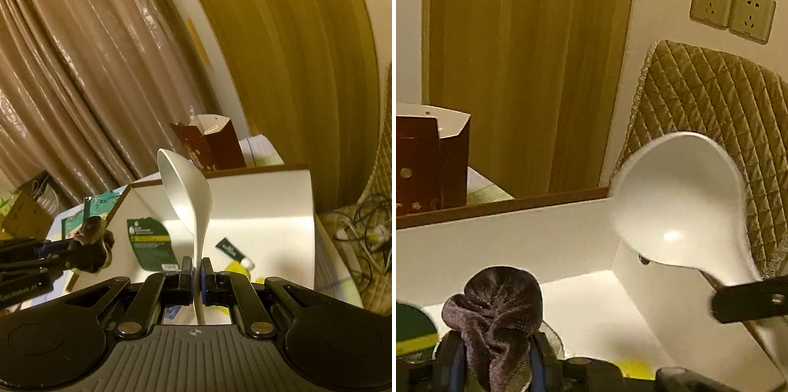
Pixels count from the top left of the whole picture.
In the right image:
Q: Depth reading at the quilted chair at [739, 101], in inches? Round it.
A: 30 inches
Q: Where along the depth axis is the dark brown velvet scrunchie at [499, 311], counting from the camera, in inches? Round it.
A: 5 inches
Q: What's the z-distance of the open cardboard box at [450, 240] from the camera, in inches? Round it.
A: 14 inches
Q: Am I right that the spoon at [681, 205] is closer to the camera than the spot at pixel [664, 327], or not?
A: yes
